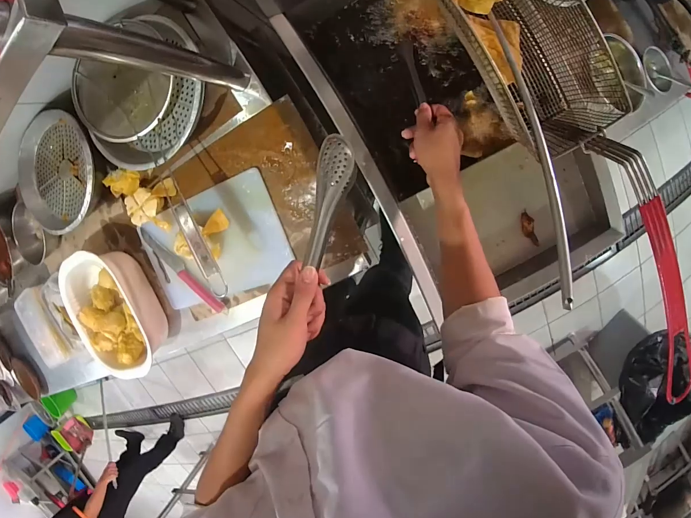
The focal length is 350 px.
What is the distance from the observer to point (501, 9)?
383 mm

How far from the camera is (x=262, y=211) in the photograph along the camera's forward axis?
562 mm

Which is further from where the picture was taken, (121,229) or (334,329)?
(121,229)

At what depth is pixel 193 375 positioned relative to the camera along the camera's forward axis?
5.909ft

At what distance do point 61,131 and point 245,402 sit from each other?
2.108 feet

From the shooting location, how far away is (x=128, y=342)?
617mm

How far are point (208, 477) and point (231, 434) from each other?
81 mm

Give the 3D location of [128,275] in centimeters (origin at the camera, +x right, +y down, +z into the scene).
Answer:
(-40.7, 3.7, 57.5)

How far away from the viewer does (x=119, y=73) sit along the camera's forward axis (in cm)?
46.6

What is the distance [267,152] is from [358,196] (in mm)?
393

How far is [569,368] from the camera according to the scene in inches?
62.27

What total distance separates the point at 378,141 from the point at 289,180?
7.62 inches

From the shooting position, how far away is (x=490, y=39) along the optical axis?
0.390 meters

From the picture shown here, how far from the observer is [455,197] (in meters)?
0.449

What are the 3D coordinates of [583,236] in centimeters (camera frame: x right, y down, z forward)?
(48.9, -3.3, 59.4)

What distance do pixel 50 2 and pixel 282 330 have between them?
0.380m

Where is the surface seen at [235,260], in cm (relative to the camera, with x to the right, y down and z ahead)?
(-18.9, 0.4, 58.6)

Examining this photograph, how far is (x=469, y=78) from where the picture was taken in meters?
0.568

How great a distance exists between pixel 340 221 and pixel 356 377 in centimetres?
27.3
